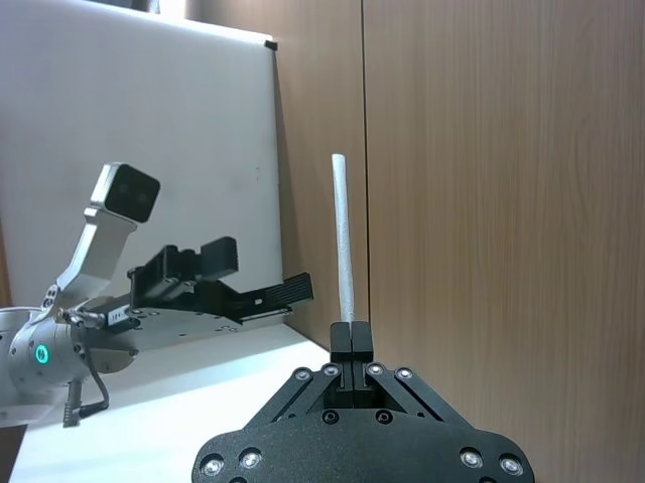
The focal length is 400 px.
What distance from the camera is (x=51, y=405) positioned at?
12.27 inches

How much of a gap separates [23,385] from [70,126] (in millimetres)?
583

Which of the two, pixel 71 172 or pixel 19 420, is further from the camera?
pixel 71 172

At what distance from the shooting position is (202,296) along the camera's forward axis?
0.241m

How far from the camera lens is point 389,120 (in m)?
0.577

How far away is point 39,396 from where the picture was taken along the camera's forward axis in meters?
0.298

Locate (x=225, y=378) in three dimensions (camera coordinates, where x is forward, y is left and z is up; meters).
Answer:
(0.696, 0.175, -0.243)

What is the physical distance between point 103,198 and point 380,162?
0.404 m

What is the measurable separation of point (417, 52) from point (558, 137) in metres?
0.230

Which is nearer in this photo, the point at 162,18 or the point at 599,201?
the point at 599,201

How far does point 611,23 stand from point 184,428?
2.181ft

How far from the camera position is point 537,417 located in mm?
417

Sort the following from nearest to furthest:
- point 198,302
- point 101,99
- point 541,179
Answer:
1. point 198,302
2. point 541,179
3. point 101,99

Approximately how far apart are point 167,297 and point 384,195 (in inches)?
17.33

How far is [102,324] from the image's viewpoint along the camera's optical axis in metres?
0.253

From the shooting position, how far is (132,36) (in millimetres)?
746

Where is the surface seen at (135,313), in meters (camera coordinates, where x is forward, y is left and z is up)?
(0.223, 0.107, -0.041)

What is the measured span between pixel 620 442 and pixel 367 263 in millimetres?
394

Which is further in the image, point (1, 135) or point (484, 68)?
point (1, 135)

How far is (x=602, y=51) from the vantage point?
1.084 feet

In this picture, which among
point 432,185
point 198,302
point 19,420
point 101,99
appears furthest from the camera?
point 101,99

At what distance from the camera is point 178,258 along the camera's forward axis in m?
0.196

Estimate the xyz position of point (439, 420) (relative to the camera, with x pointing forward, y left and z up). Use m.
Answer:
(0.115, -0.034, -0.052)
